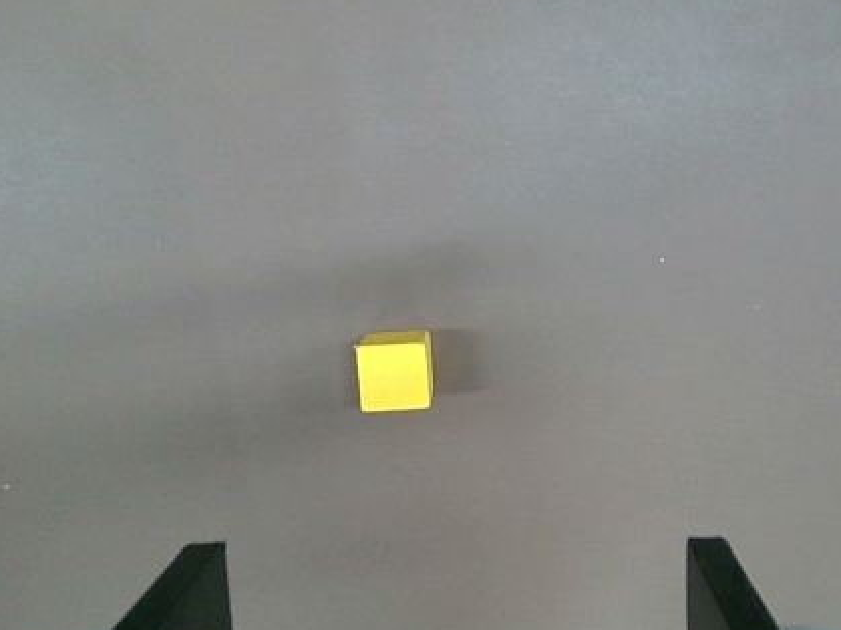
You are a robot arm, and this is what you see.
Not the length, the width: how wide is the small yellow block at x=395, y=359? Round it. Best guess: 5 centimetres.
